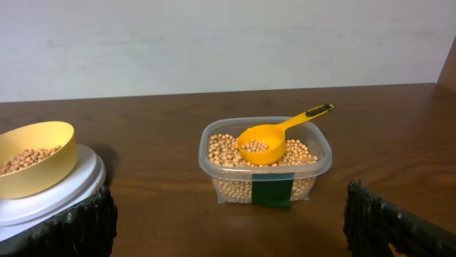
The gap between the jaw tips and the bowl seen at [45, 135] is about 35.4 centimetres.
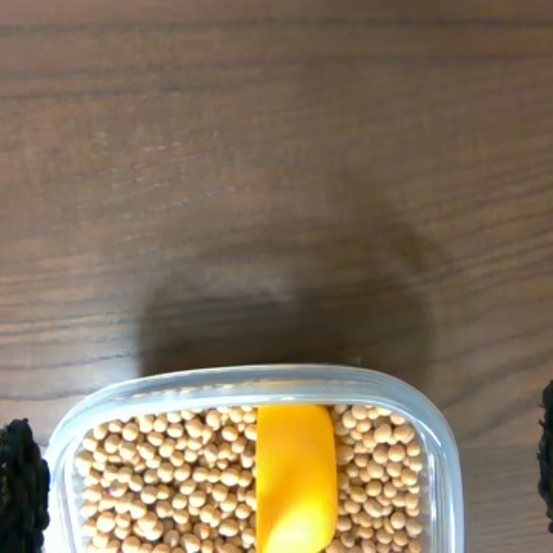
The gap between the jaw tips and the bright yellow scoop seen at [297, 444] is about 9.8 centimetres.
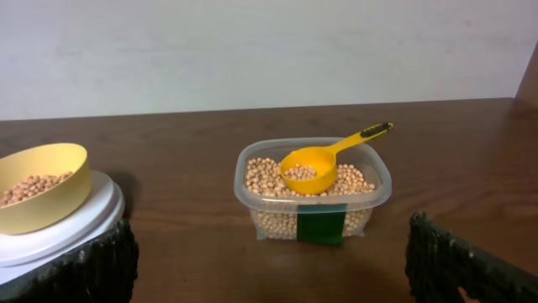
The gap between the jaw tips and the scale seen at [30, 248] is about 29.1 centimetres.
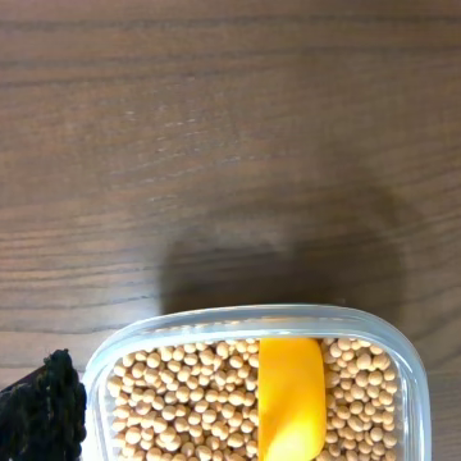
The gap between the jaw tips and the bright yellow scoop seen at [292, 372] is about 9.8 centimetres.
